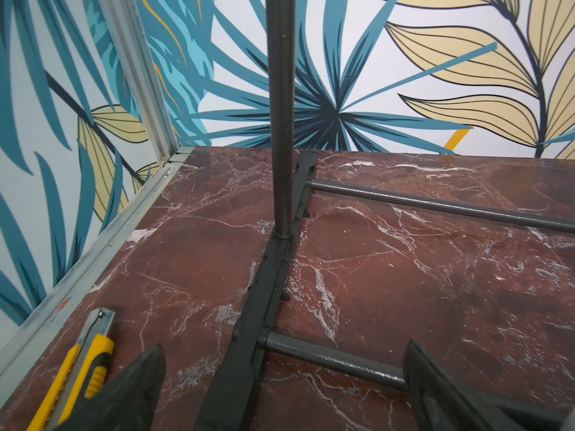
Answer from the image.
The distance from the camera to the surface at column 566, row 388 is 17.2 centimeters.
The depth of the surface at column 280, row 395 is 16.6 centimeters.
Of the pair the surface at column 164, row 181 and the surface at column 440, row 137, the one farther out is the surface at column 440, row 137.
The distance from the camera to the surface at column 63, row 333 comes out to 19.8 centimeters.
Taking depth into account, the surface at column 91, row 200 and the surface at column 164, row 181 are 9.4 centimeters apart.
